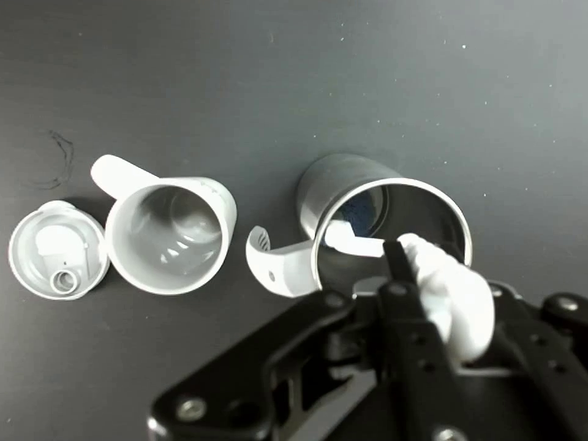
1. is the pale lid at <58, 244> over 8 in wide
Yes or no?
No.
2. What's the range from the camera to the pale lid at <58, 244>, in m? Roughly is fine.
0.42 m.
